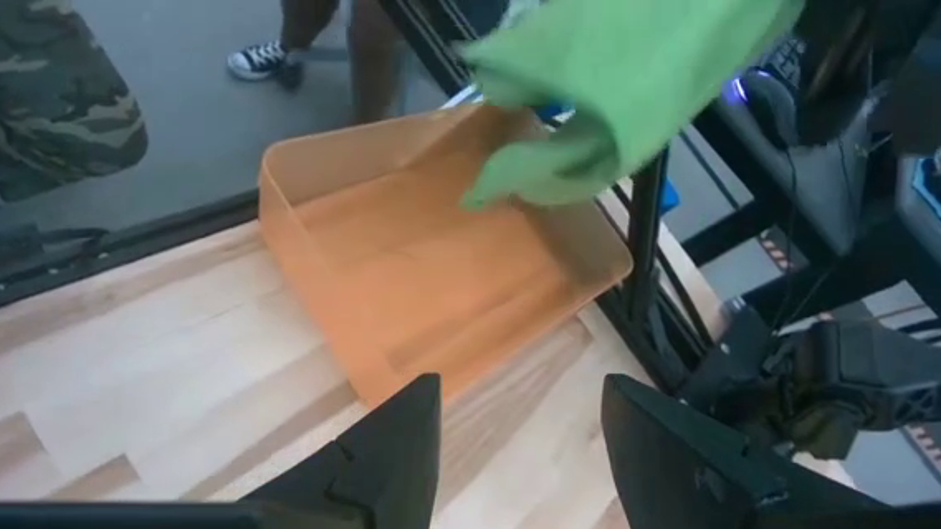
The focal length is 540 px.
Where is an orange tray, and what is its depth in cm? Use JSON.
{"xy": [434, 283], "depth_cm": 42.2}
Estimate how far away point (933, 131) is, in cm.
22.7
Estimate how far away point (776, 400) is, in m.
0.452
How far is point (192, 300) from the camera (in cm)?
32.5
